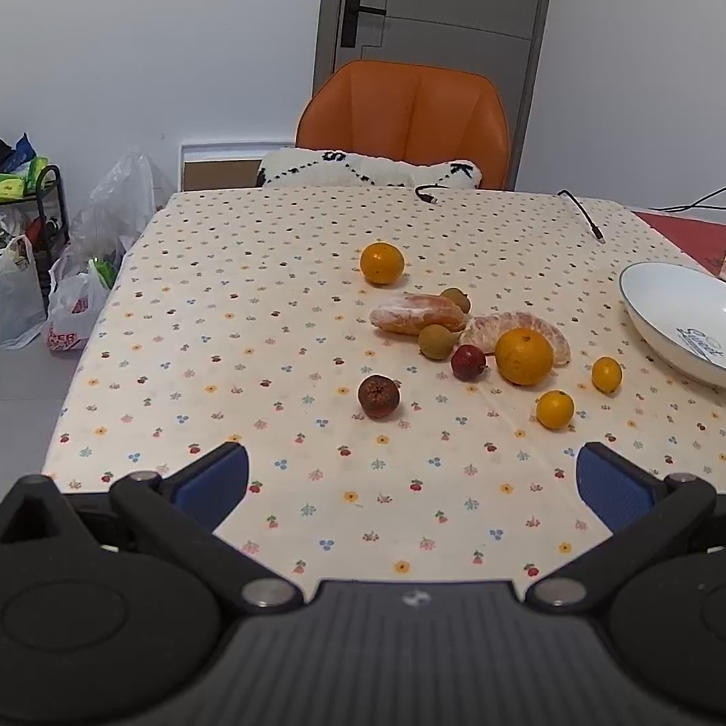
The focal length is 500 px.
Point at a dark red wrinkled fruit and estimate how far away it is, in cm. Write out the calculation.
Location: (378, 396)
Endpoints: (369, 376), (388, 415)
Apparent size = √((388 - 369)² + (415 - 376)²) = 43 px
Real size ≈ 2.6 cm
Distance from the camera = focal length × real size / apparent size = 500 × 2.6 / 43 = 30.2 cm
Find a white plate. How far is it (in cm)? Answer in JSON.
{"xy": [701, 323], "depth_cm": 46.0}
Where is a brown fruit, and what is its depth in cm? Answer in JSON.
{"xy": [437, 341], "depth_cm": 35.8}
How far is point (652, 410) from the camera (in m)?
0.34
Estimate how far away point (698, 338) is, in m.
0.44
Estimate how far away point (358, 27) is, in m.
1.55
